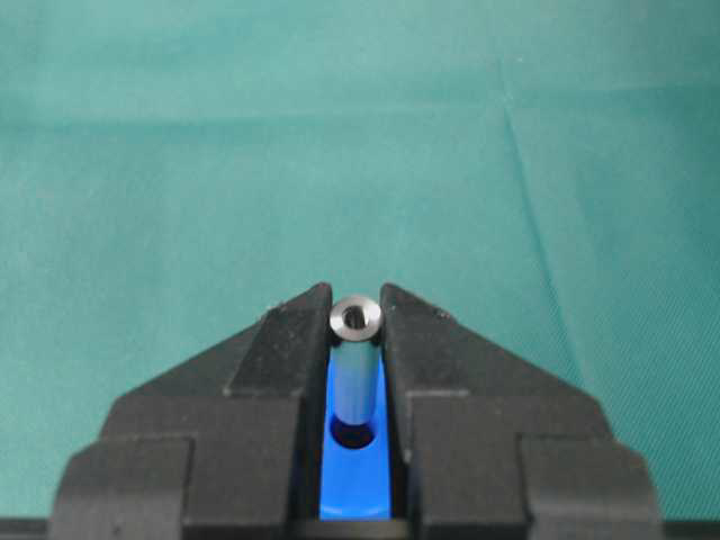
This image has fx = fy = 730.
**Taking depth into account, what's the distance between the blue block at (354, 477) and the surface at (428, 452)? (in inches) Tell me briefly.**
The distance from the blue block at (354, 477) to the surface at (428, 452) is 4.7 in.

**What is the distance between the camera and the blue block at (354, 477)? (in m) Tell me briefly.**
The range from the camera to the blue block at (354, 477) is 0.200 m.

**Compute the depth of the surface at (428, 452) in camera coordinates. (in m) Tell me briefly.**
Along the camera's viewing axis, the surface at (428, 452) is 0.086 m out.

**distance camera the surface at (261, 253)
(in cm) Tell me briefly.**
From the lens, the surface at (261, 253) is about 28.9 cm away.

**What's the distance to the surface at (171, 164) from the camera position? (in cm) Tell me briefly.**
From the viewpoint of this photo, the surface at (171, 164) is 31.1 cm away.

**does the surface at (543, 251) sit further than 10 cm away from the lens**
yes

